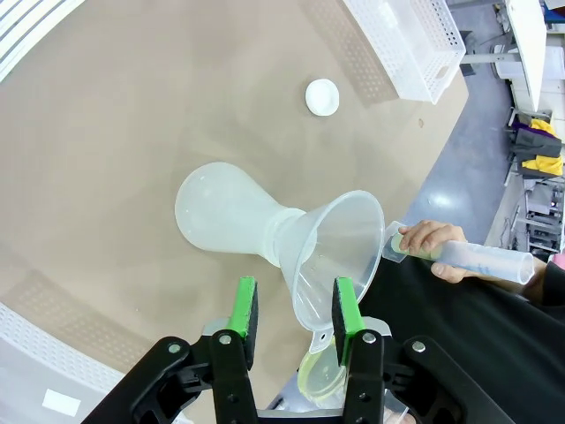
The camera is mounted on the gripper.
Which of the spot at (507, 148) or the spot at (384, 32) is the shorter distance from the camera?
the spot at (384, 32)

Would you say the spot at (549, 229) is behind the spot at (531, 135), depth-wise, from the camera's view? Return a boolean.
true

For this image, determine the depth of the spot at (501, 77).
roughly 2.57 m

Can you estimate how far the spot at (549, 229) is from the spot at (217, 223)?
roughly 6.10 m

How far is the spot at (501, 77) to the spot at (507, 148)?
roughly 1.04 m

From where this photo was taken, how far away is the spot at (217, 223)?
roughly 0.30 m

